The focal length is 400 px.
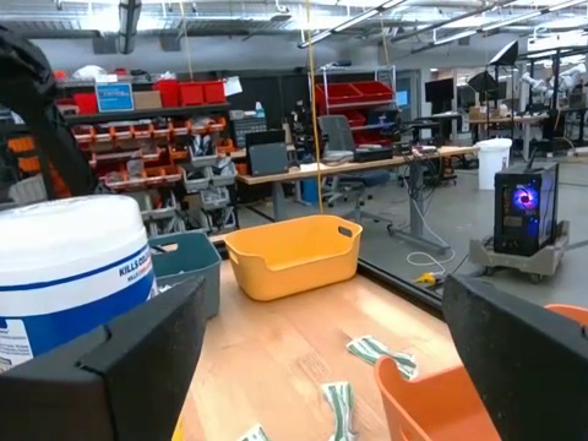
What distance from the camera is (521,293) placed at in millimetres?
2137

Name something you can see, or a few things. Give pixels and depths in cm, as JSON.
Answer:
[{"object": "bins", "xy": [426, 402], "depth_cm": 30.5}]

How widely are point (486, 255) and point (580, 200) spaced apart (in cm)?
186.3

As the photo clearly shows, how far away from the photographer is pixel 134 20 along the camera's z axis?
153.70 inches

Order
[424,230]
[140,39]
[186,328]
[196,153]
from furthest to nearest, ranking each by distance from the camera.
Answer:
[140,39] → [424,230] → [196,153] → [186,328]

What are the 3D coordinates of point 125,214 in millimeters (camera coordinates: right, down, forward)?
(-111, -4, 258)

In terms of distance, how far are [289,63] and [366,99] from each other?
1039 millimetres

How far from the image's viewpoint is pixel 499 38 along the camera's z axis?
4978 mm

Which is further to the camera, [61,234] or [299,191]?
[299,191]

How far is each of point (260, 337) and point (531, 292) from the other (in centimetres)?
212.6

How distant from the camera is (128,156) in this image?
2074 mm

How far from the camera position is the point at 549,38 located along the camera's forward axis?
478.8 cm

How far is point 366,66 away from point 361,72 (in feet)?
0.46

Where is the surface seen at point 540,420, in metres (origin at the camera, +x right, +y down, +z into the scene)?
(0.044, 0.036, 0.072)

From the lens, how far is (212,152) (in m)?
2.18

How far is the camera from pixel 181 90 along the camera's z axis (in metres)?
2.07

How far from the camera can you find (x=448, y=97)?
4844 millimetres
